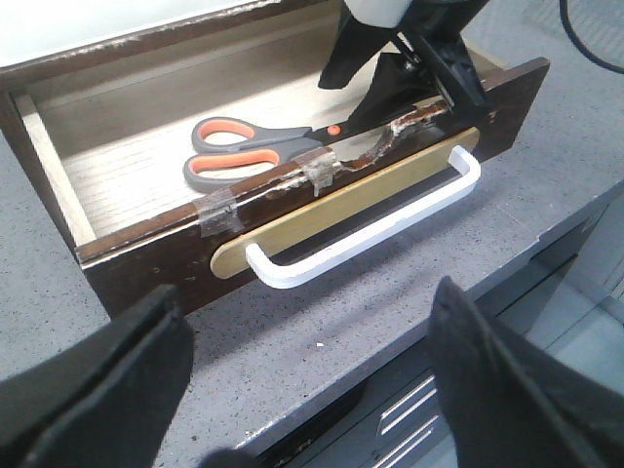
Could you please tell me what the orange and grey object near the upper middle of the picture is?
It is a pair of scissors.
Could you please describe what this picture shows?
A black gripper reaches into an open wooden drawer-like box with a white handle, which holds orange and grey scissors and sits on a speckled grey surface.
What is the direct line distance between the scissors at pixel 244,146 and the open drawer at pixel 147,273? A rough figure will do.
approx 14 cm
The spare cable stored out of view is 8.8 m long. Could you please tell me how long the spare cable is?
8.8 m
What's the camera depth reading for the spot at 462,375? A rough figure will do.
I'd say 9 cm.
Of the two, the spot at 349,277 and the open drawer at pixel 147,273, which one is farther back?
The spot at 349,277 sits farther back.
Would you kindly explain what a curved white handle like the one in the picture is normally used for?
It is normally used for gripping and pulling something open or shut.
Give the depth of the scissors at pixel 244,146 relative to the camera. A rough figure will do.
I'd say 35 cm.
